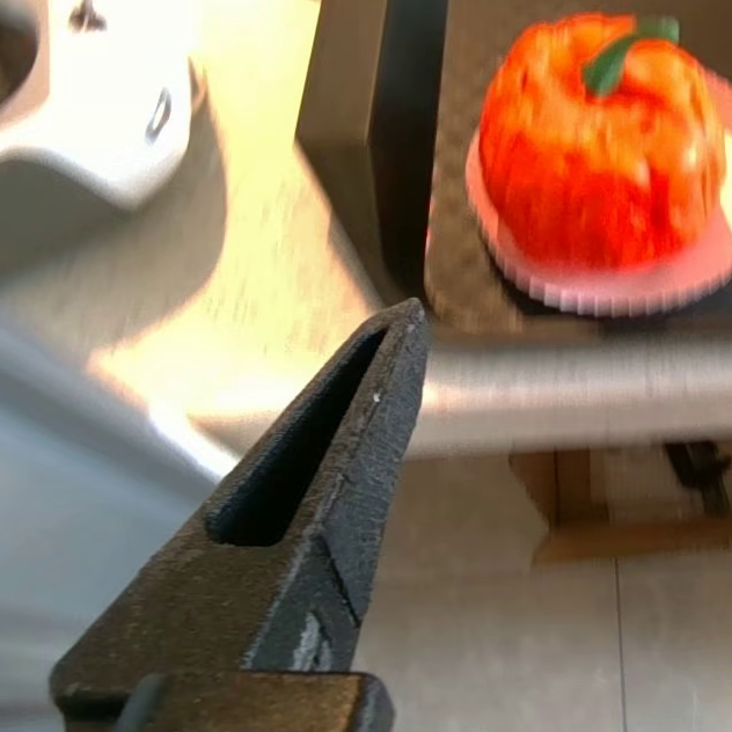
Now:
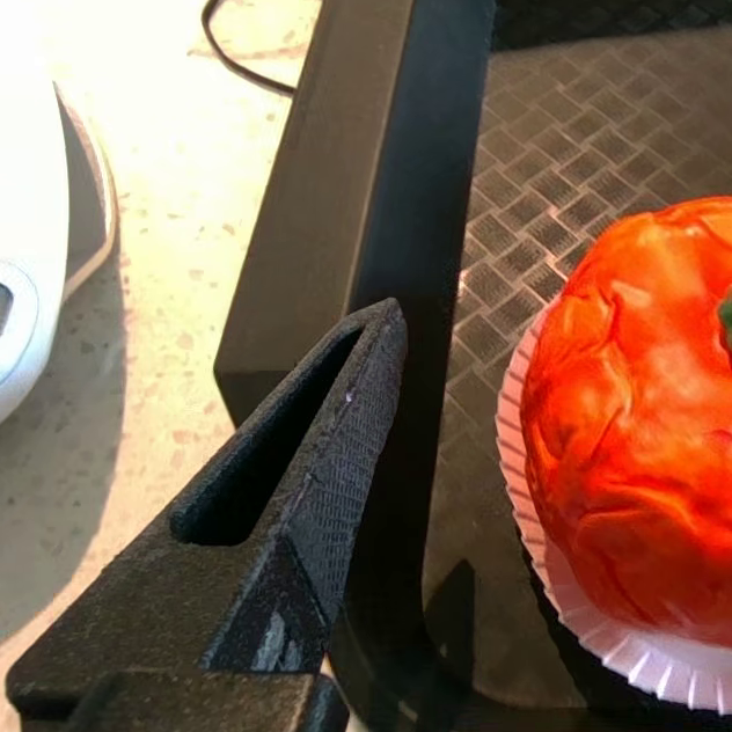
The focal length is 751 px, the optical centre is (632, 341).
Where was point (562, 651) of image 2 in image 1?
[510, 301]
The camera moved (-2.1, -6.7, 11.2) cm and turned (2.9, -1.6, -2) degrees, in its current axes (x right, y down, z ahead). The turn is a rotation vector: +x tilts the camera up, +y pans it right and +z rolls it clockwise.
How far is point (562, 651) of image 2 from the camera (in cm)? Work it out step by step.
In image 1: (510, 301)
Lens distortion: small
Without the rotation = (510, 301) rotated by (-2.9, 1.6, 2) degrees = (532, 335)
Disparity in y = 335 - 651 = -316 px
Pixels from centre = 335 - 341 = -6 px
Depth = (focal length * move down - pixels from centre * move ahead) / disparity = (751 * (-6.7) - (-6) * 11.2) / (-316) = (-5031.7 - (-67.2)) / (-316) = -4964.5 / (-316) = 15.7 cm
